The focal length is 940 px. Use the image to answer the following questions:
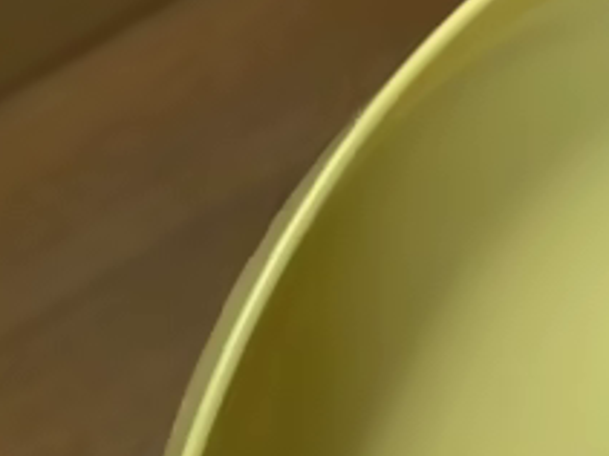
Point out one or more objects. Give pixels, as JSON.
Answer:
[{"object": "yellow-green plate", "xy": [593, 373]}]

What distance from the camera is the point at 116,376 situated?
0.413 meters

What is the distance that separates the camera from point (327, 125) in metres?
0.480

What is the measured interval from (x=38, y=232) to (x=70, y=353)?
8.2cm

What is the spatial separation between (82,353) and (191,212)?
90 mm

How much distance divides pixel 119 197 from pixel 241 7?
142mm

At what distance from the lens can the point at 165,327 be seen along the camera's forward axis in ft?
1.393

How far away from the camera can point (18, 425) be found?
407 mm

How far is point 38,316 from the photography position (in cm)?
44.4

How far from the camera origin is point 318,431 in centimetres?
11.1

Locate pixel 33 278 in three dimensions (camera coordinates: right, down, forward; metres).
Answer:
(-0.137, 0.025, 0.459)

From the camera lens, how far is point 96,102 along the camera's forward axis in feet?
1.739

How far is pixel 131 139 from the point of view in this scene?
50.3 cm

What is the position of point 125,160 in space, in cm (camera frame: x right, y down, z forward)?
(-9.6, -3.6, 49.5)
